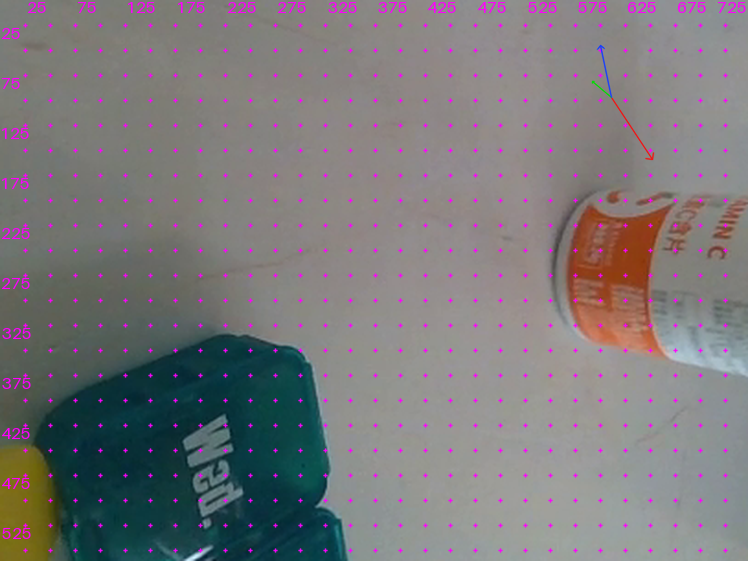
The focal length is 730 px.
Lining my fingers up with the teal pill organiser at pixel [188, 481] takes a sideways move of 1.3 inches to the left.
